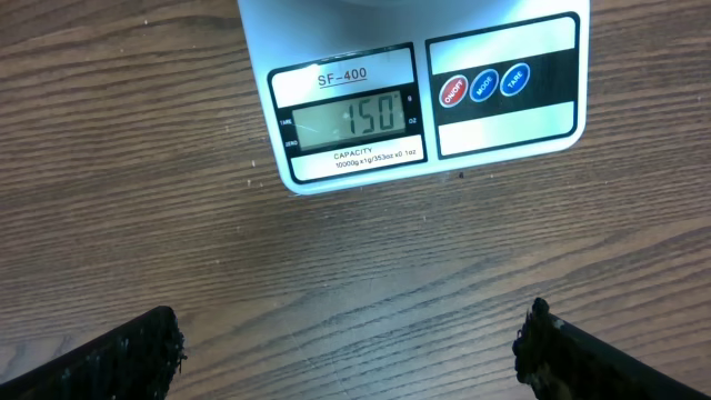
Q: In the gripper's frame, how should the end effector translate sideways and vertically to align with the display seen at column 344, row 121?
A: left: 0.2 in / up: 1.2 in
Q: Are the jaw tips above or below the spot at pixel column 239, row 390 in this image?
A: above
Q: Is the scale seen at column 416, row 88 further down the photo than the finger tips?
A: no
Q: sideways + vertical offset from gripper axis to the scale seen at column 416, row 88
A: right: 1.1 in / up: 1.8 in
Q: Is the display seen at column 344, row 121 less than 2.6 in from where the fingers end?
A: no
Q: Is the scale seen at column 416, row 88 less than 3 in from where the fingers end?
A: no
